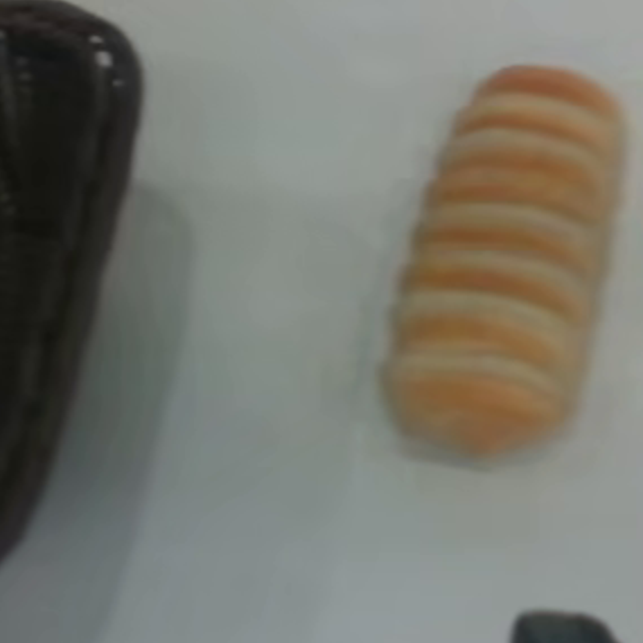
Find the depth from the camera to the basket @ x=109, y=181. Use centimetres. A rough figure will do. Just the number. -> 40
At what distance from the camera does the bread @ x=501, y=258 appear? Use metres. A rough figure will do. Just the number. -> 0.44
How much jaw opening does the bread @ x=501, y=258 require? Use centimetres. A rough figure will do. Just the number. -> 6
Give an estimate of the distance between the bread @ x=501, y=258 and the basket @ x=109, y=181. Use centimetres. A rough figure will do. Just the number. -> 13
